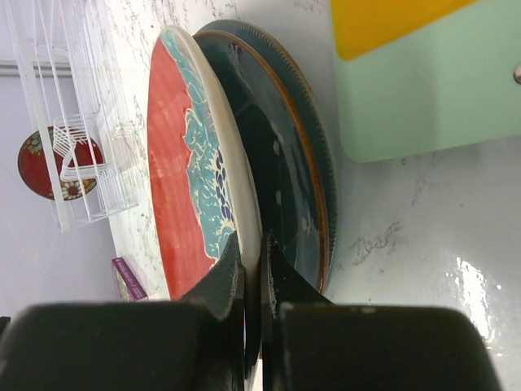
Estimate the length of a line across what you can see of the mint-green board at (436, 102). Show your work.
Real span ≈ 4.5 cm
Opposite edges: (423, 28), (445, 147)
Span in the image = √((445 - 423)² + (147 - 28)²) = 121 px
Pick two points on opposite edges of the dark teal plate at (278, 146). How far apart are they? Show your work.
Real span ≈ 13.2 cm
Opposite edges: (232, 34), (323, 285)
Span in the image = √((323 - 232)² + (285 - 34)²) = 267 px
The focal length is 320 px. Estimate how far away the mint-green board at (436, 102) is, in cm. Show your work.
Distance = focal length × real span / span in the image = 320 × 4.5 / 121 = 11.9 cm
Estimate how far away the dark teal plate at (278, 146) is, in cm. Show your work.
Distance = focal length × real span / span in the image = 320 × 13.2 / 267 = 15.8 cm
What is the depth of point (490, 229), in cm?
12.0
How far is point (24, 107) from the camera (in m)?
0.766
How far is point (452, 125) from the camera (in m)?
0.113
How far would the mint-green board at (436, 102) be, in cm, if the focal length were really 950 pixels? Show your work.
Distance = focal length × real span / span in the image = 950 × 4.5 / 121 = 35.3 cm
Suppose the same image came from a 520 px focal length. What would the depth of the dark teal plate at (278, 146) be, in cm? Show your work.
Distance = focal length × real span / span in the image = 520 × 13.2 / 267 = 25.7 cm
